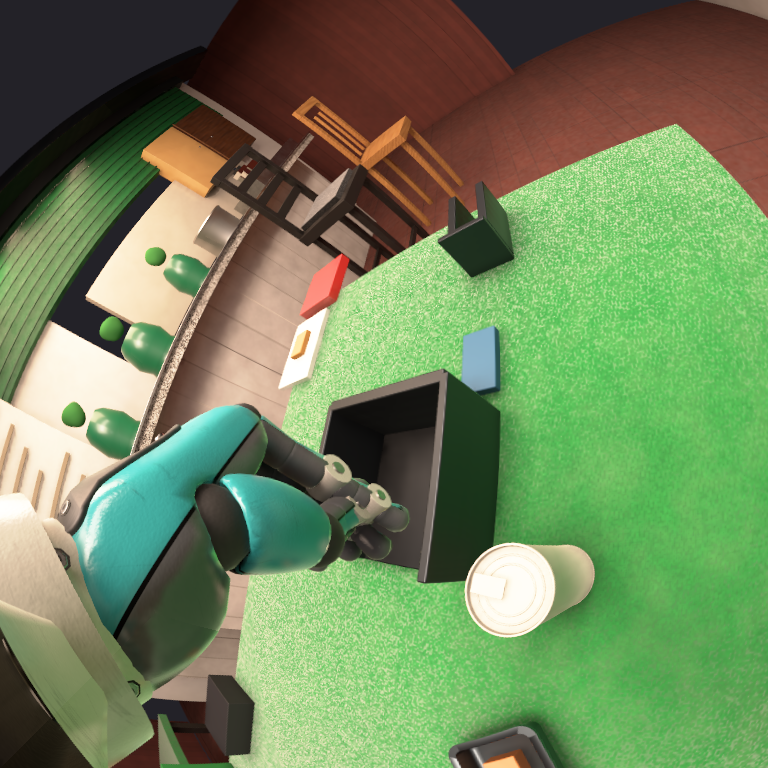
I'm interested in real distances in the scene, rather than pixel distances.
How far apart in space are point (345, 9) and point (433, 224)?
303.9cm

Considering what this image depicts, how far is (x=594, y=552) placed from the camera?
237 millimetres

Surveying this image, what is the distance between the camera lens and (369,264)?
2688 mm

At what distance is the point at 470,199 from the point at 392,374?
202.0 cm

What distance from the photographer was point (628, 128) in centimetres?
120.5

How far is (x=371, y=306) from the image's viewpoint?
703 millimetres

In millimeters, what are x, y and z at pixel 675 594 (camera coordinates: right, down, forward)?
(238, 172, 164)

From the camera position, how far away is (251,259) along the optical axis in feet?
6.491

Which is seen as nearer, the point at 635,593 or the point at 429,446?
the point at 635,593

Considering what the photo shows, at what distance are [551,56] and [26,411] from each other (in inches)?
219.41

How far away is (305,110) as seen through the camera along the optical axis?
5.240 ft

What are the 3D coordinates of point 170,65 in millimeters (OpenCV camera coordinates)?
(-2107, -3144, 1780)

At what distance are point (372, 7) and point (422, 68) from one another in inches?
38.46

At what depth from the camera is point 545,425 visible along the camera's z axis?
330 mm

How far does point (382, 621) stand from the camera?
35.9 centimetres

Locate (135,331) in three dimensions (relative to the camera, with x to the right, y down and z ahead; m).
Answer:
(-1.272, -0.269, 1.397)

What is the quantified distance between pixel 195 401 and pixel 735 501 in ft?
6.227

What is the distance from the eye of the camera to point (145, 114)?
6.092 ft

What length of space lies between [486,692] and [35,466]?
2165mm

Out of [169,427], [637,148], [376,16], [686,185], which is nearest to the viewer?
[686,185]

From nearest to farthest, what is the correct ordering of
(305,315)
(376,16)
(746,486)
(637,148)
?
(746,486)
(637,148)
(305,315)
(376,16)

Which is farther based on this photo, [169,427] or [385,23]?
[385,23]

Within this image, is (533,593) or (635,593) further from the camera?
(635,593)
